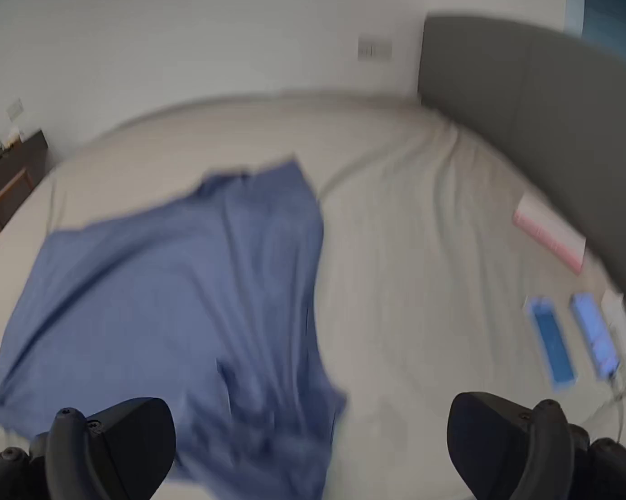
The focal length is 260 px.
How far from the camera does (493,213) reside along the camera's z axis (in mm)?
482

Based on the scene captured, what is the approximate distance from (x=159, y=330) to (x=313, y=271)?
0.227 m

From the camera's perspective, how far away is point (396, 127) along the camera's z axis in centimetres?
80.7

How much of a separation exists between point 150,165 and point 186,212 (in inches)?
13.89

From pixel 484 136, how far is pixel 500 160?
13.4cm

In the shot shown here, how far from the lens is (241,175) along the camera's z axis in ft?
1.766

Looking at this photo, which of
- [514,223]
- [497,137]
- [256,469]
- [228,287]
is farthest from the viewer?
[497,137]

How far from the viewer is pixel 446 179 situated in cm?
56.2

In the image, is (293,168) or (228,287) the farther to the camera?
(293,168)

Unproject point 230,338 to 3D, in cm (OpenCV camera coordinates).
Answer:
(-10.0, 10.6, 28.7)

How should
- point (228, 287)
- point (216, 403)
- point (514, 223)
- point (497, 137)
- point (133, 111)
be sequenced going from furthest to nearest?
point (133, 111) > point (497, 137) > point (514, 223) > point (228, 287) > point (216, 403)

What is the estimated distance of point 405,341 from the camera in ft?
0.942

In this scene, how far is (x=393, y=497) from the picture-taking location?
164 millimetres

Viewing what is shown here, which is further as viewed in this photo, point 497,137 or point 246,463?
point 497,137

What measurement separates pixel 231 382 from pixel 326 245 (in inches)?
9.36

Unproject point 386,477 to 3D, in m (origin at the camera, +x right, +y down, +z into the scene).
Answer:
(0.076, 0.223, 0.181)

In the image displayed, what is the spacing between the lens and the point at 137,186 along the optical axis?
561 millimetres

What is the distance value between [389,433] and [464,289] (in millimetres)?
237

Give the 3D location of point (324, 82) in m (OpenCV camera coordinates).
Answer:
(0.064, -0.882, 1.176)

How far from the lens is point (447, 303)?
0.325m

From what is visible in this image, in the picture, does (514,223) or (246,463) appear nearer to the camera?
(246,463)

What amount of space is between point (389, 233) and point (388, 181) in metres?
0.173

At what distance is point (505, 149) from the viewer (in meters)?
0.679
